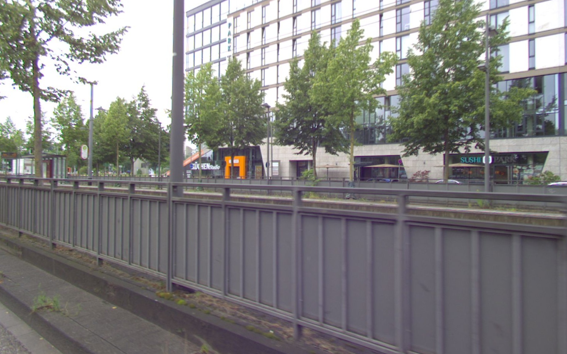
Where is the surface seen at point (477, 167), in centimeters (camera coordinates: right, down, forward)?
(1765, -90, 3536)

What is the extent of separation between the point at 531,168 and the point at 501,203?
80.9 ft

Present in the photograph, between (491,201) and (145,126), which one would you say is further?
(145,126)

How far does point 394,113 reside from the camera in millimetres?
26456

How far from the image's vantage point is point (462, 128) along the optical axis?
25.0m

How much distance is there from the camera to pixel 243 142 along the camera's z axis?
117 feet

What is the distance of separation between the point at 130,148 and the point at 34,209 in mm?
50465

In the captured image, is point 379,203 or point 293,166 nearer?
point 379,203

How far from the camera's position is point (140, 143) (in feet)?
157

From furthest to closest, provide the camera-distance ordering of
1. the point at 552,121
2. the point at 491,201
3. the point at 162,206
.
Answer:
the point at 552,121 → the point at 162,206 → the point at 491,201

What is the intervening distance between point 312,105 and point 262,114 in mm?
10714

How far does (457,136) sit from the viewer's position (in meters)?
25.5

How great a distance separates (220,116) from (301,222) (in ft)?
40.9

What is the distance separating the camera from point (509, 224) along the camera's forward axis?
32.6ft

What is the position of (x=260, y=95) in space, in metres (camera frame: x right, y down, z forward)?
(-2.32, -7.81, 36.98)

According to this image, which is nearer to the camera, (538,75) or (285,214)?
(285,214)

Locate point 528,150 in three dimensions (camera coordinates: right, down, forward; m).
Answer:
(20.78, -2.26, 33.02)

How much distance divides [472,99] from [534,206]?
35.0ft

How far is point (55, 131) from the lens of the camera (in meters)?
34.7

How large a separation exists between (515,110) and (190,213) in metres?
18.8

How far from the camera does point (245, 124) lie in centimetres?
3518

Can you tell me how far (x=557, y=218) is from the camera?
30.6 ft

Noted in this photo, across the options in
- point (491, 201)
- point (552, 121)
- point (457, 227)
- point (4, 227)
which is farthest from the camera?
point (552, 121)
